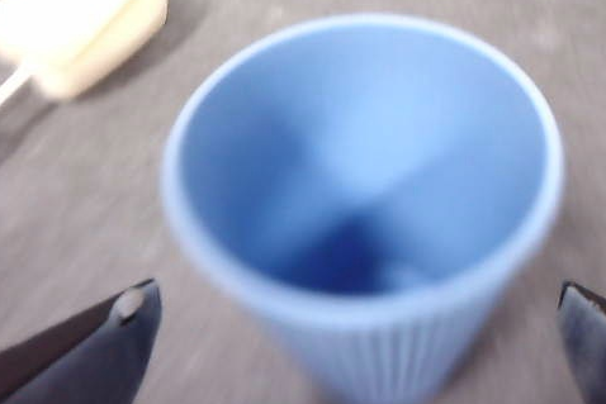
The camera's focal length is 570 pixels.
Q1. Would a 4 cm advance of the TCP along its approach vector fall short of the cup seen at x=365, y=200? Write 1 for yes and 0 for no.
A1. 1

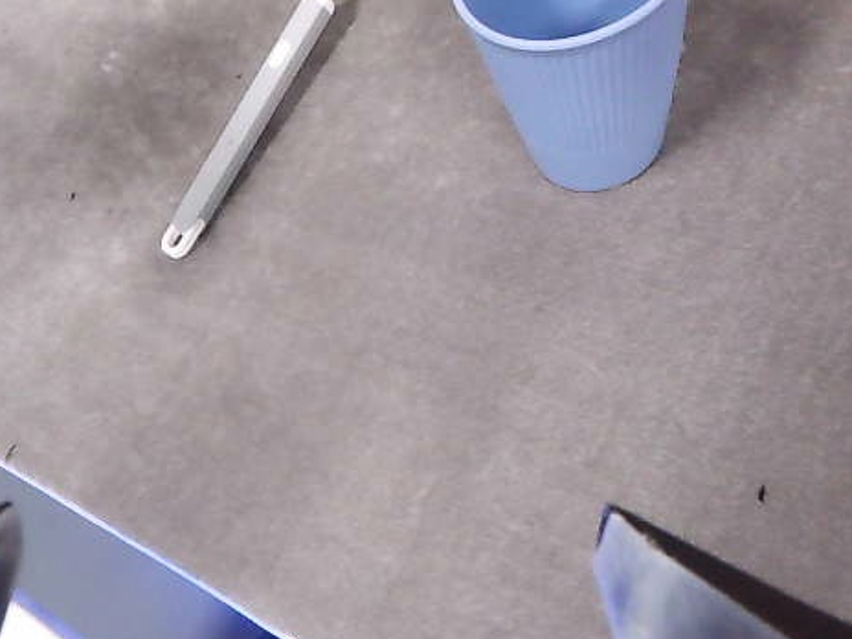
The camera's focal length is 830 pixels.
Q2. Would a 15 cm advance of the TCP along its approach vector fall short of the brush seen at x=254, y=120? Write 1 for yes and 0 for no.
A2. 1

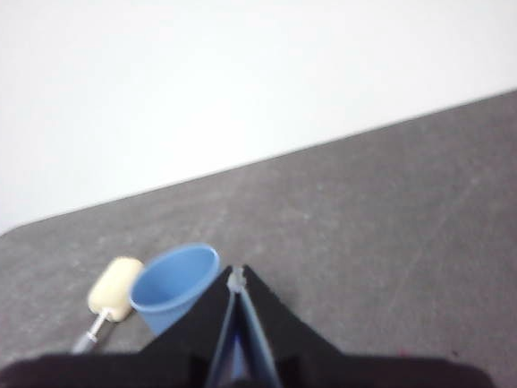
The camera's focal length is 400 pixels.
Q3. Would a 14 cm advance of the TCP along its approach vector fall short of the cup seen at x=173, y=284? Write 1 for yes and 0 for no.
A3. 1

